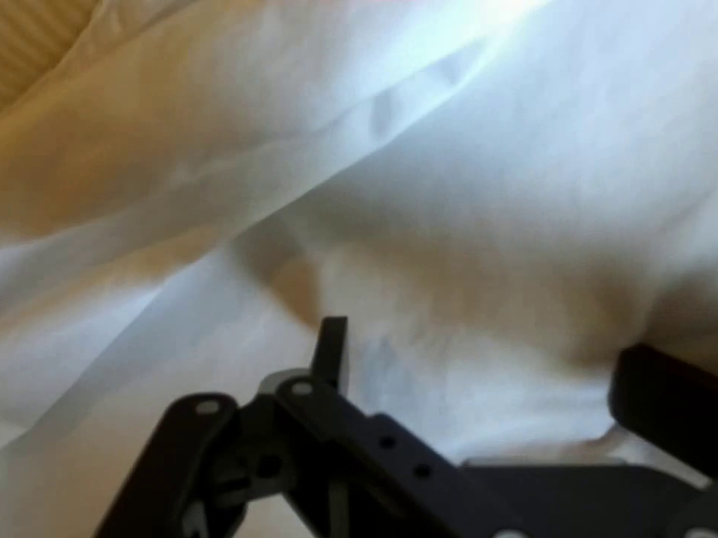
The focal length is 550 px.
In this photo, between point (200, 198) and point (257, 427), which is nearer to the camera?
point (257, 427)

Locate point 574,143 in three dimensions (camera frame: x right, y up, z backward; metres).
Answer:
(0.051, 0.030, -0.129)

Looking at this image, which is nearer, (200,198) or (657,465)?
(657,465)

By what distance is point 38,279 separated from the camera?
22.1 centimetres

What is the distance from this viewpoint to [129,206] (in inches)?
6.84

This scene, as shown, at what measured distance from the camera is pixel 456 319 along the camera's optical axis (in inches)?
6.01

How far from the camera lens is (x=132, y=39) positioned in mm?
154

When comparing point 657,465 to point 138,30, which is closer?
point 657,465

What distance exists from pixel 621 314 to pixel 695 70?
2.21 inches

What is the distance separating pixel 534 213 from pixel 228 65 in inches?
3.25

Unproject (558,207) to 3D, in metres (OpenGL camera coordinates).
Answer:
(0.049, 0.015, -0.133)

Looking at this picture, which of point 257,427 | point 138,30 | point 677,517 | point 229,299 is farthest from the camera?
point 229,299

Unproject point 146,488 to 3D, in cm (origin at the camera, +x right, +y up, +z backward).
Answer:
(-3.4, -3.5, -9.0)

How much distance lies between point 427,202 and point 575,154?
0.040m

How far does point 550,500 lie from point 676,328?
62 mm

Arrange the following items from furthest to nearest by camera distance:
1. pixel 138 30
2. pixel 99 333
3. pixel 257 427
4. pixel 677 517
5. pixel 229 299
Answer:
pixel 99 333 → pixel 229 299 → pixel 138 30 → pixel 257 427 → pixel 677 517

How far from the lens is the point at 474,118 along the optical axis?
0.140 metres

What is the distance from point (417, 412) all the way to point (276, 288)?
6.2 cm

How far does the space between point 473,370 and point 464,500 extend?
7.9 centimetres

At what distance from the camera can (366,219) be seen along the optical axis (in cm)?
16.2

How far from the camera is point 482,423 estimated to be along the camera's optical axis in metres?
0.154

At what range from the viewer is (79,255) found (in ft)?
0.666

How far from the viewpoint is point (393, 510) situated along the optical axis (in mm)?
82
